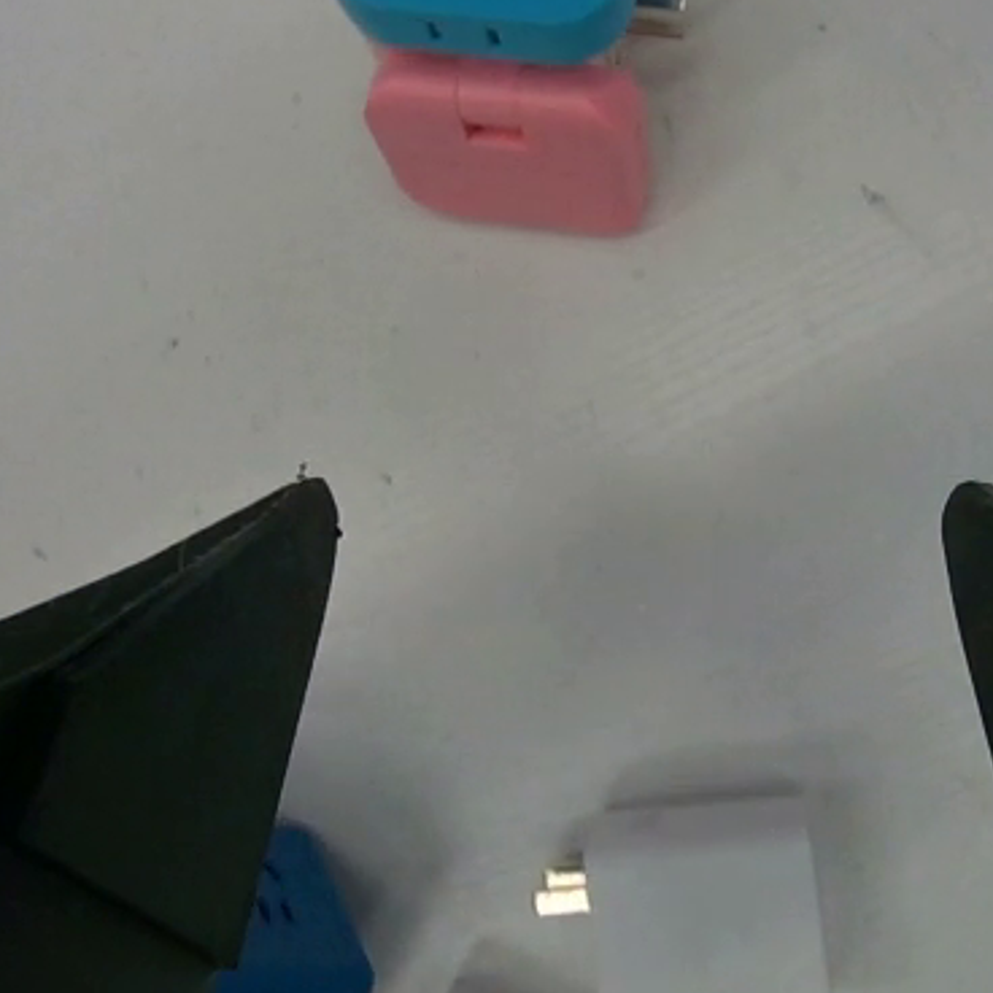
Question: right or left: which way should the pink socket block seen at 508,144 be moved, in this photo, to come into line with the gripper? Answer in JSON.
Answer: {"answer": "right"}

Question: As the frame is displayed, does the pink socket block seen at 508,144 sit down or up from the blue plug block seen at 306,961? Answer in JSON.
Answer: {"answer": "up"}

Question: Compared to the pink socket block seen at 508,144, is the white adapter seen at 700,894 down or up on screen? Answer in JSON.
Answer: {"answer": "down"}

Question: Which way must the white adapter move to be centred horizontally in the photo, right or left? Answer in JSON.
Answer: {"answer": "left"}

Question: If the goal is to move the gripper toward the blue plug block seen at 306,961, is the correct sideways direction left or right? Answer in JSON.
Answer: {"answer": "left"}

